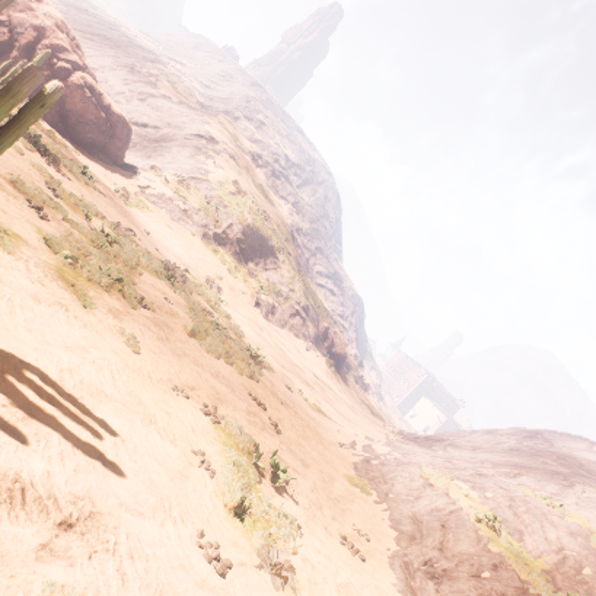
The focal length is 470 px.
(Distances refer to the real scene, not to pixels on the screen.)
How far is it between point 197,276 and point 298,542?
18.0 metres

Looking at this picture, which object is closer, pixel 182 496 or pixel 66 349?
pixel 182 496

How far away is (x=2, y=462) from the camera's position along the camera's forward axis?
487 cm

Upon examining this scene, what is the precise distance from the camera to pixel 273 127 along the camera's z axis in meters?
73.0

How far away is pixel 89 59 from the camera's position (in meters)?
52.1

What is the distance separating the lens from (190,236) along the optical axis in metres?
30.5

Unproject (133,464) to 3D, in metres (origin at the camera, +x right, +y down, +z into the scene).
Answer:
(-2.36, 2.36, 6.76)

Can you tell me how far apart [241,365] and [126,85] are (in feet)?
146

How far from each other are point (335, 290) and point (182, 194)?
128 ft

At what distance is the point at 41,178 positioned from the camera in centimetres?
1494

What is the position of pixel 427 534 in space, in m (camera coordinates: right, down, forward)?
(3.75, 6.82, 13.83)

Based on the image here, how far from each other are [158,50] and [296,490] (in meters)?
73.9

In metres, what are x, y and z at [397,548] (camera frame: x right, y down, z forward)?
(2.62, 6.64, 12.69)

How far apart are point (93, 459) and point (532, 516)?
16494 millimetres

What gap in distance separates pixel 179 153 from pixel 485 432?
1428 inches

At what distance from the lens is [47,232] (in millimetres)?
11529

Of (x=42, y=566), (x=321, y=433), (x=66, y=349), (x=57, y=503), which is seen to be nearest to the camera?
(x=42, y=566)

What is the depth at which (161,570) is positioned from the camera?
552 centimetres

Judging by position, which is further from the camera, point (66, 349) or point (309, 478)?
point (309, 478)

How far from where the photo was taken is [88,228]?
15052mm

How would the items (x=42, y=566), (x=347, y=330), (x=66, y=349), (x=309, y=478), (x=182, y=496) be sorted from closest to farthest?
(x=42, y=566), (x=182, y=496), (x=66, y=349), (x=309, y=478), (x=347, y=330)

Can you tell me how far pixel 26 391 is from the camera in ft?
19.9

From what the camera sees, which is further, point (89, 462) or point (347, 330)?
point (347, 330)
